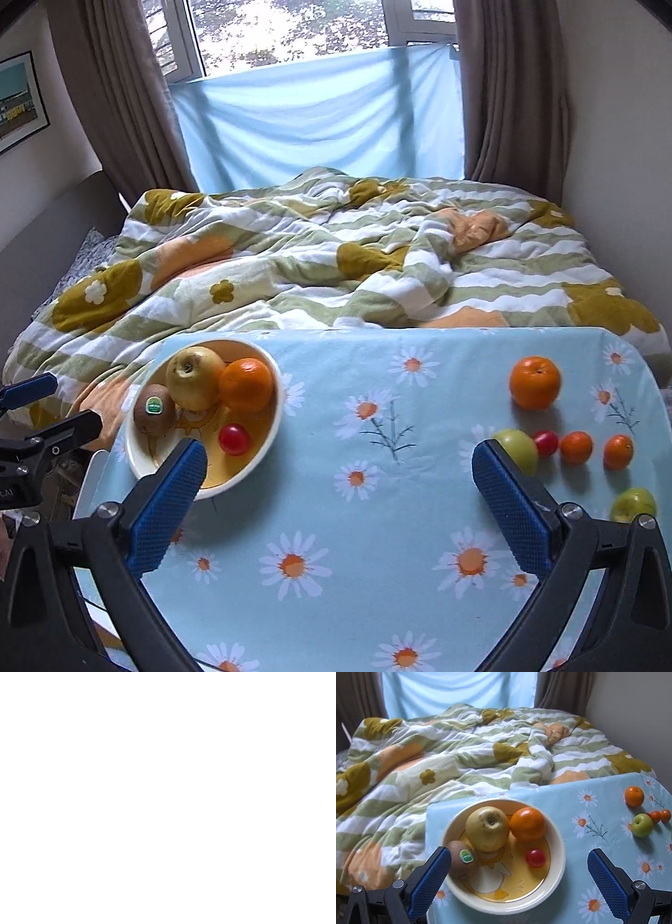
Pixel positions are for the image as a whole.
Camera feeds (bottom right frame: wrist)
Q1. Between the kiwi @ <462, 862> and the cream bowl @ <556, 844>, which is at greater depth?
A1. The cream bowl.

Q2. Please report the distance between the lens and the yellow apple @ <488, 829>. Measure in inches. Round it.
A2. 9 in.

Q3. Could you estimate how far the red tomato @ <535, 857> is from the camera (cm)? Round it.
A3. 25 cm.

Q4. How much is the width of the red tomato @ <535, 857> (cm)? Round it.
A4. 3 cm.

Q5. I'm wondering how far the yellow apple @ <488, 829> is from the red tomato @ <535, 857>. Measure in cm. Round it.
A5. 8 cm.

